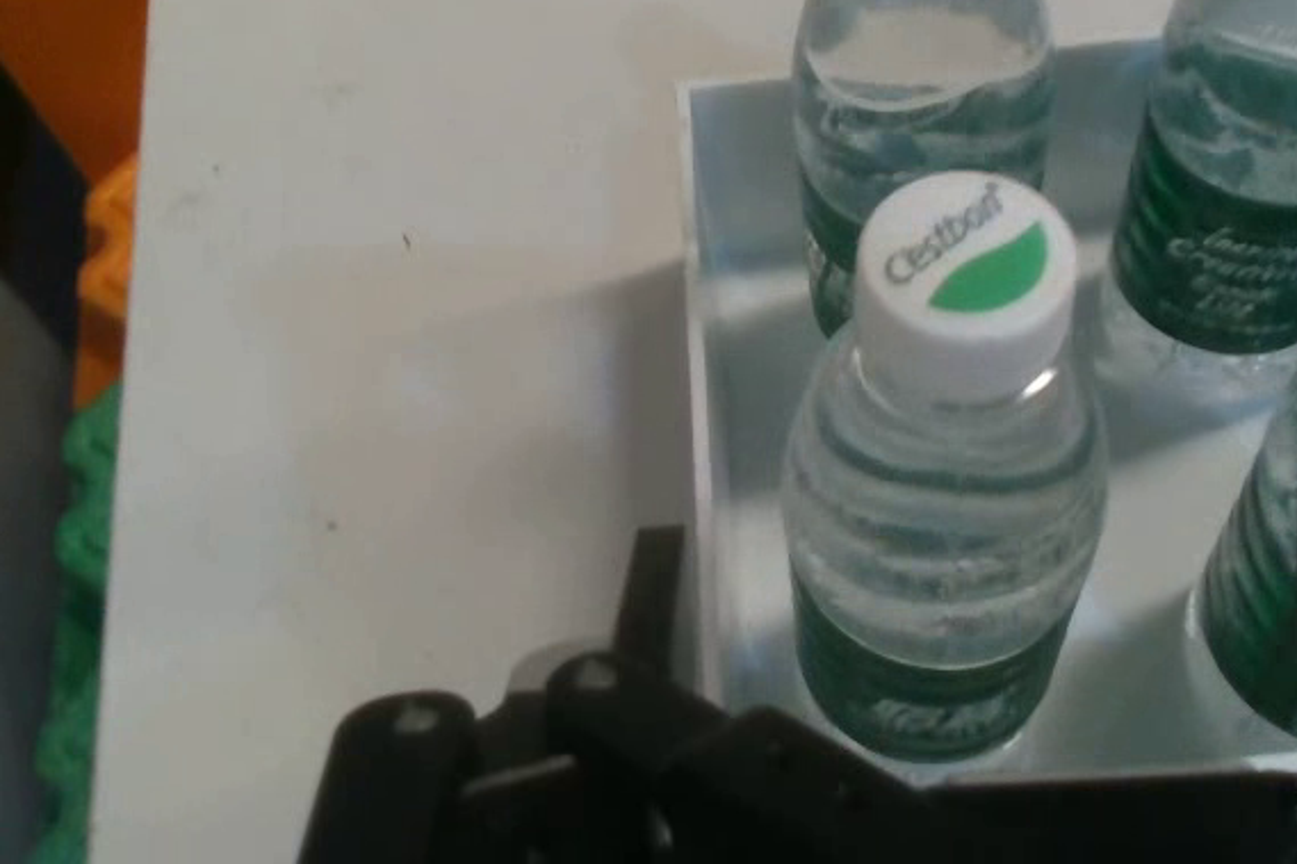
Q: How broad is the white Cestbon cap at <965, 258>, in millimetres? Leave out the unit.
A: 30
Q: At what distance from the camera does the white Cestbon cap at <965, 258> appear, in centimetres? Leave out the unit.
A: 19.8
